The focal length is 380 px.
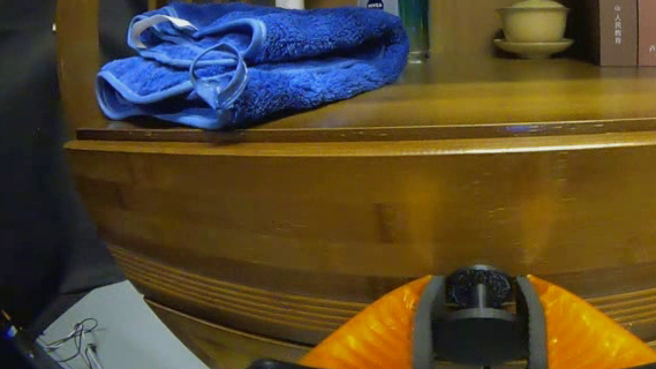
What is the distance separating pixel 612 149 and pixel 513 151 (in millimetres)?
36

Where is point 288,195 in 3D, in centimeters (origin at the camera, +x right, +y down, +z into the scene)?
(-1.6, 0.5, 15.3)

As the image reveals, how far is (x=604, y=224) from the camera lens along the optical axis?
0.110m

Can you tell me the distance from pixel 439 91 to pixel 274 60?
9.4 centimetres

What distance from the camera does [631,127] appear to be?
0.343 feet

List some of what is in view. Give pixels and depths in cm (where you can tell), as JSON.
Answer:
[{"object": "small beige lidded cup", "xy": [533, 17], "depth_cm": 29.0}, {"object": "drawer knob", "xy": [477, 287], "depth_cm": 12.5}, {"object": "folded blue towel", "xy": [253, 61]}, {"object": "pale floor", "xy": [135, 363]}]

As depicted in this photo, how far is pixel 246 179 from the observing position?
0.518 ft

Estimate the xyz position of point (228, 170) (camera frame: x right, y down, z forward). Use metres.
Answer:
(-0.043, -0.005, 0.159)

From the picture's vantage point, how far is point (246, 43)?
18.8cm

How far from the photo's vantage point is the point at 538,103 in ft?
0.471

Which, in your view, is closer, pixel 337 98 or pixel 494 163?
pixel 494 163

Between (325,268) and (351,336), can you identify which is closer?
(351,336)

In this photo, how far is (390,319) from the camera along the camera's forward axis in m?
0.115

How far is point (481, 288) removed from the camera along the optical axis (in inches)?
4.87

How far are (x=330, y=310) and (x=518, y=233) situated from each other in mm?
98

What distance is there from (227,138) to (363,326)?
10.5cm

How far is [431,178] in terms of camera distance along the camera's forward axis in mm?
127
